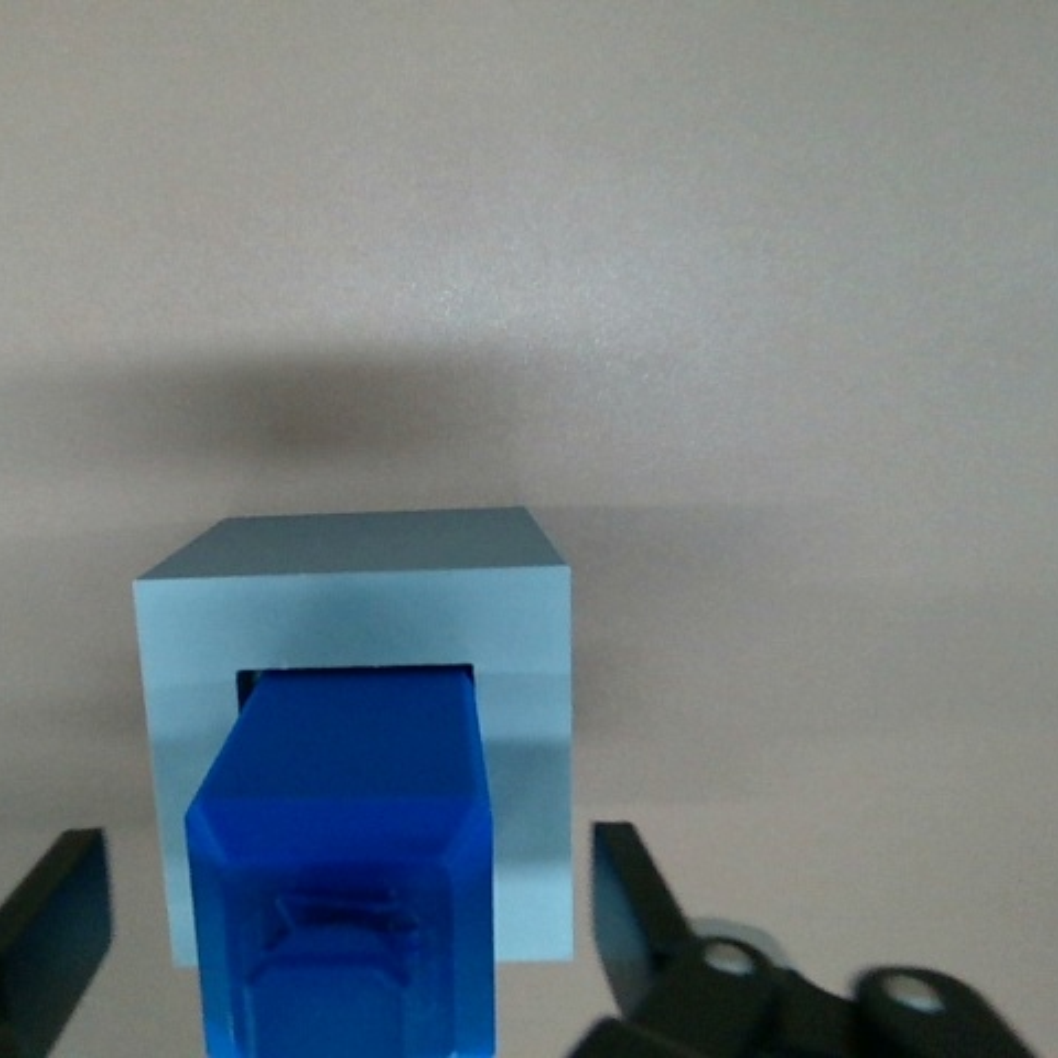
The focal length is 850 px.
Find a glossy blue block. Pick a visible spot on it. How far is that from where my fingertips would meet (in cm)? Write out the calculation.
Where the fingertips would meet: pixel (357, 822), depth ≈ 15.5 cm
Glossy blue block: pixel (340, 827), depth ≈ 12.4 cm
Ahead = object depth − fingertip depth = 12.4 − 15.5 = -3.1 cm
Right of the fingertips ≈ -0.1 cm
Down from the fingertips ≈ -1.0 cm
Straight-line distance = √(ahead² + right² + down²) = √((-3.1)² + (-0.1)² + (-1.0)²) = 3.3 cm
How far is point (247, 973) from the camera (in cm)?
12.0
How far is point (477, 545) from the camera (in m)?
0.20
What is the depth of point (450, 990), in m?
0.12
